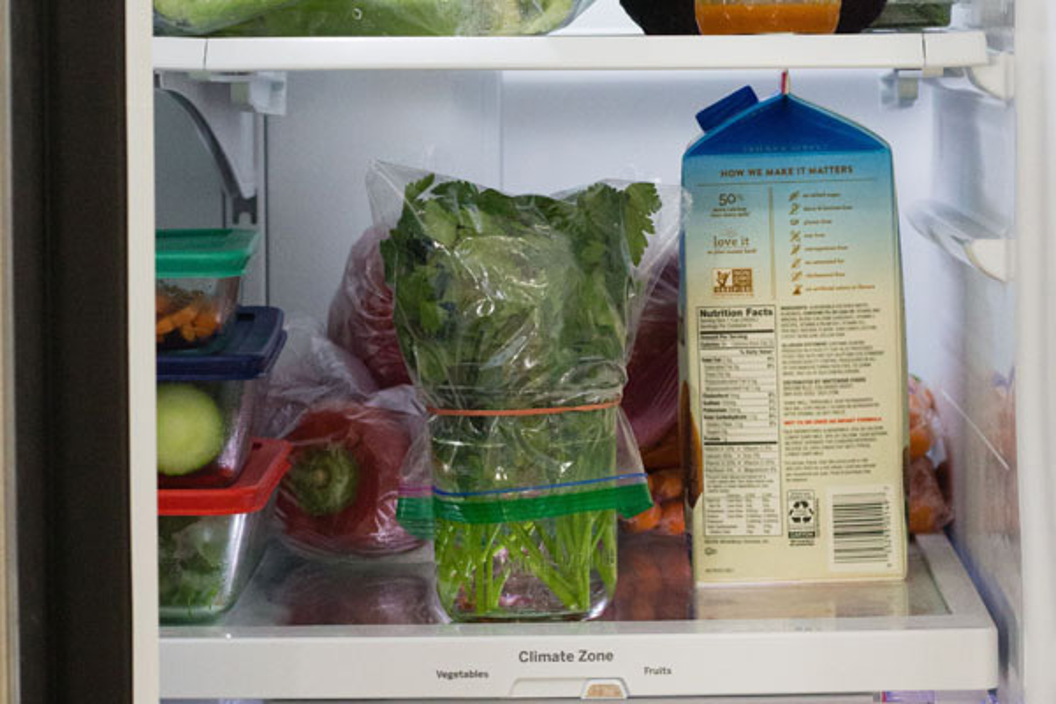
From the cucumber located at column 187, row 428 to the plastic bag of herbs located at column 523, row 381 it is sixteen centimetres.
To fit around the blue and white carton located at column 792, row 349, the fingers should spread eleven centimetres.
The cucumber measures four centimetres across.
Measured from the camera, the blue lidded container located at column 215, row 402 is ninety-eight centimetres away.
